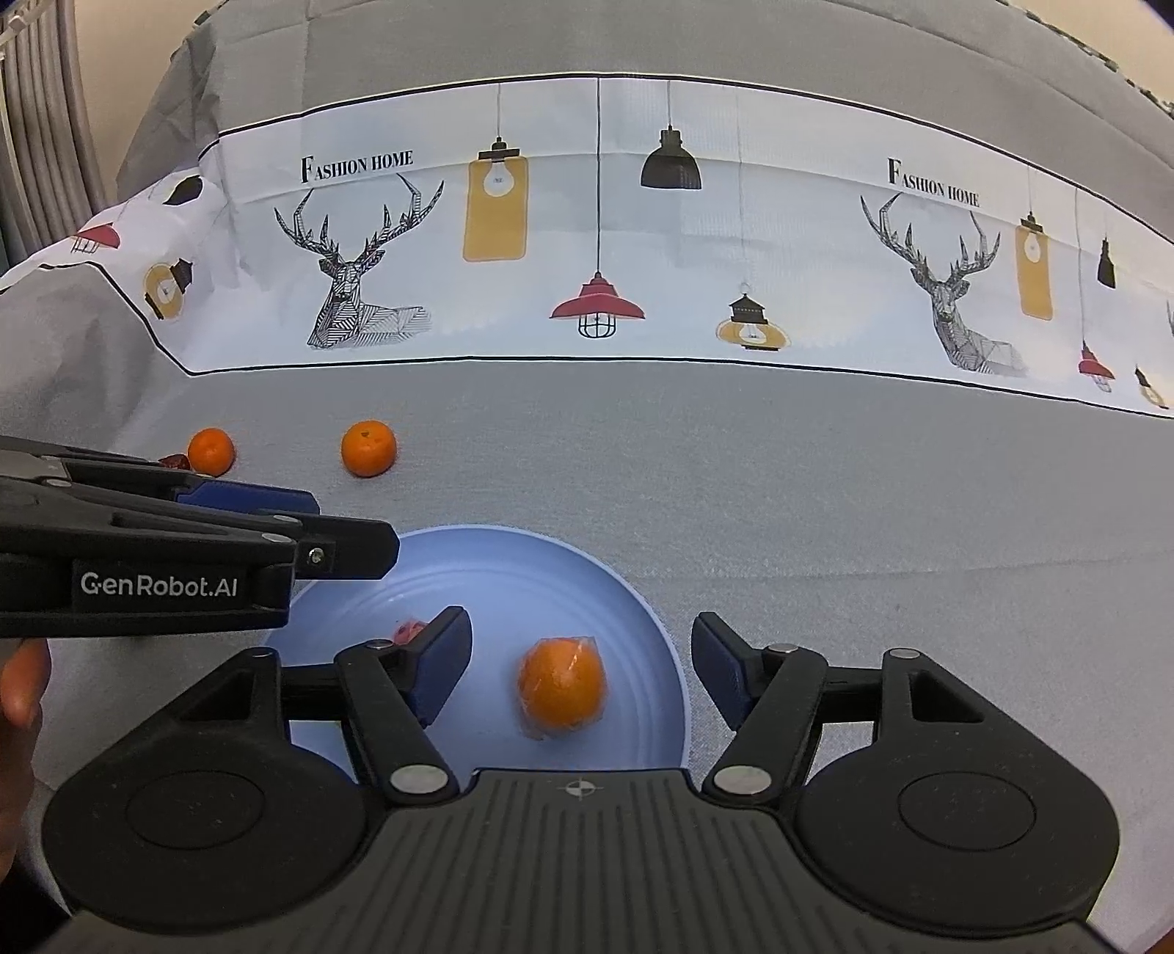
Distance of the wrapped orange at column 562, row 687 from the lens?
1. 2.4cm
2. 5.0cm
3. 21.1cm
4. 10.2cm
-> 3
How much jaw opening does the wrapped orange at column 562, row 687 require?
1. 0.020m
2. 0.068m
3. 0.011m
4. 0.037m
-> 4
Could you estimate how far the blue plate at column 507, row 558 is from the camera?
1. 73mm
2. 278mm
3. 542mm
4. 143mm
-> 2
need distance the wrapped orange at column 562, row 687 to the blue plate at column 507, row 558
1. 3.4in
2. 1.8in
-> 1
